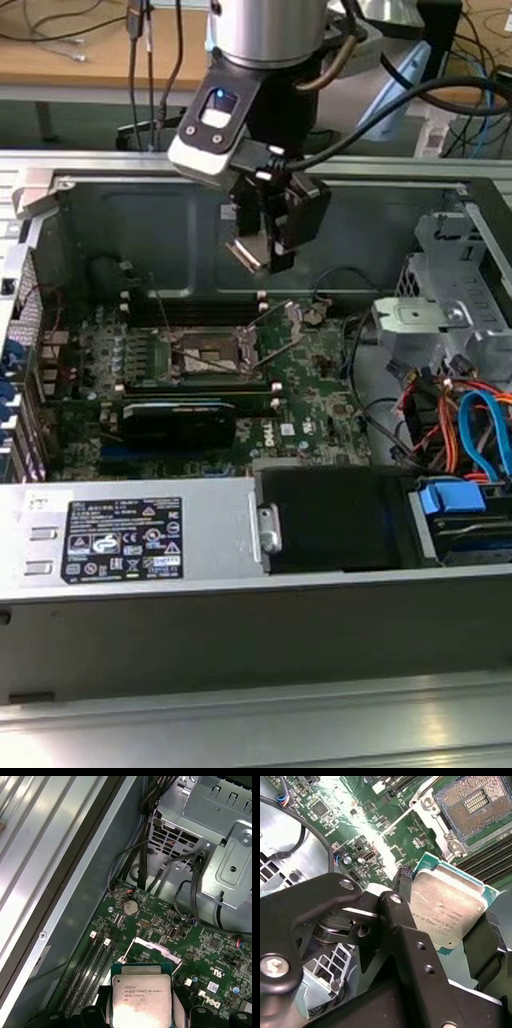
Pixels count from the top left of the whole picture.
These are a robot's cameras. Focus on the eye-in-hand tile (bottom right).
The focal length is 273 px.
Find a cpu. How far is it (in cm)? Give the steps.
Location: (446, 907)
Endpoints: (413, 878), (473, 924)
Apparent size = √((473 − 413)² + (924 − 878)²) = 76 px
Physical size ≈ 4.3 cm
Distance = focal length × physical size ÷ apparent size = 273 × 4.3 ÷ 76 = 15.4 cm
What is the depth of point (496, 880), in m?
0.285
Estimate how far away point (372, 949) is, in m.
0.115
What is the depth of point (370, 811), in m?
0.250
